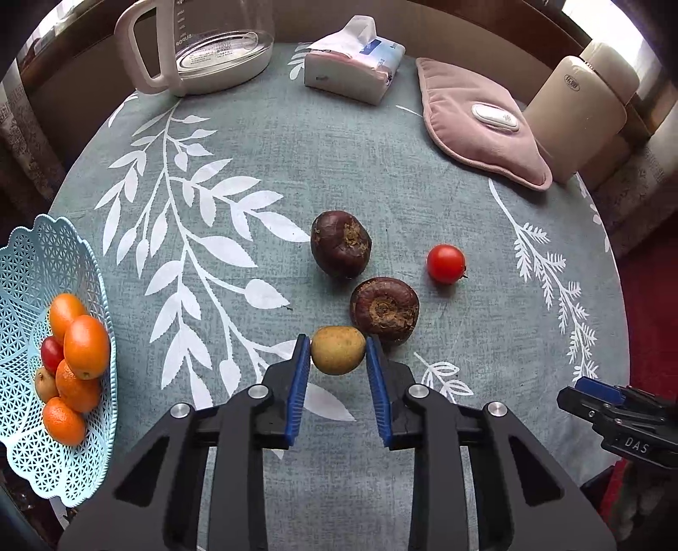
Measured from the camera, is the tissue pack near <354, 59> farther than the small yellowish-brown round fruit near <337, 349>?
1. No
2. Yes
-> 2.
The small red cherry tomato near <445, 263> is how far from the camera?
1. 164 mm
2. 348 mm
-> 1.
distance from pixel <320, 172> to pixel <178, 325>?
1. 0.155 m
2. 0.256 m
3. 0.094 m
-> 1.
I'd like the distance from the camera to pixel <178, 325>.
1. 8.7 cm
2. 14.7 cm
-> 2.
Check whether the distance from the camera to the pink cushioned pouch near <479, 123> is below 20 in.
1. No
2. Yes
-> 2.
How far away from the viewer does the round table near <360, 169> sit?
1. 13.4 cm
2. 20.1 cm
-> 2.
